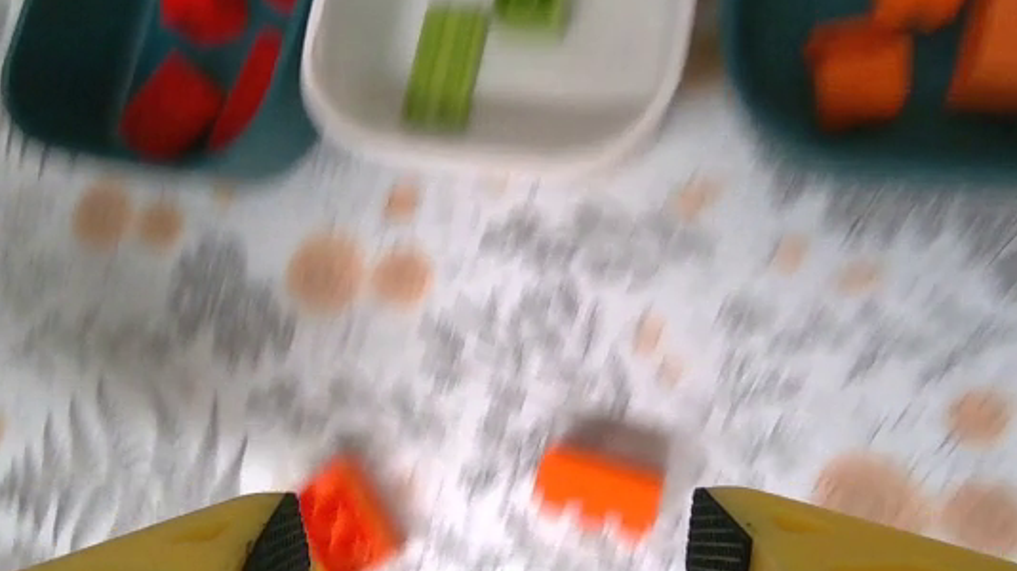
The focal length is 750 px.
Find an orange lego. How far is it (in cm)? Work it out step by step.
Position in the image: (355, 537)
Opposite edges: (316, 478), (369, 570)
Span in pixels = sqrt((369 - 316)^2 + (570 - 478)^2) = 106 px
True span ≈ 4.5 cm
Distance = focal length * true span / span in pixels = 750 * 4.5 / 106 = 31.8 cm
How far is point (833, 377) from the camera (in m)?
0.301
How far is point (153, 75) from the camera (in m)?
0.425
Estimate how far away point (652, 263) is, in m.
0.330
